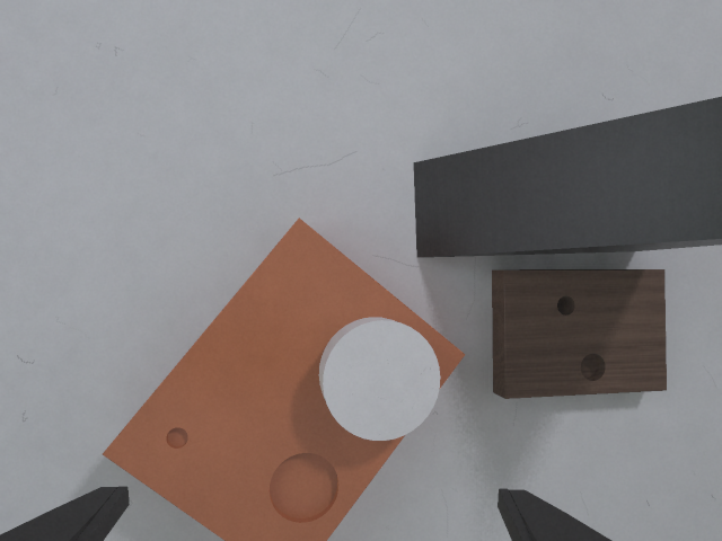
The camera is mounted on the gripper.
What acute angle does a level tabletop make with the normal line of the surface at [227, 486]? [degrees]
90
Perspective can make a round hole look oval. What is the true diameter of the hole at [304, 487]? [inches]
1.2
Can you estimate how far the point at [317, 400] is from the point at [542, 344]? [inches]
5.0
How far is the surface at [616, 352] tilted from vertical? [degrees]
90
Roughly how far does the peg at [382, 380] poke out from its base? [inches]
0.8
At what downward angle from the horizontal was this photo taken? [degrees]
80
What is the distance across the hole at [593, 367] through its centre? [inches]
0.6
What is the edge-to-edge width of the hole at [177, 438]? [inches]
0.4
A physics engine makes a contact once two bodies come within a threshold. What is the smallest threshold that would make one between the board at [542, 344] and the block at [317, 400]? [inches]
1.2
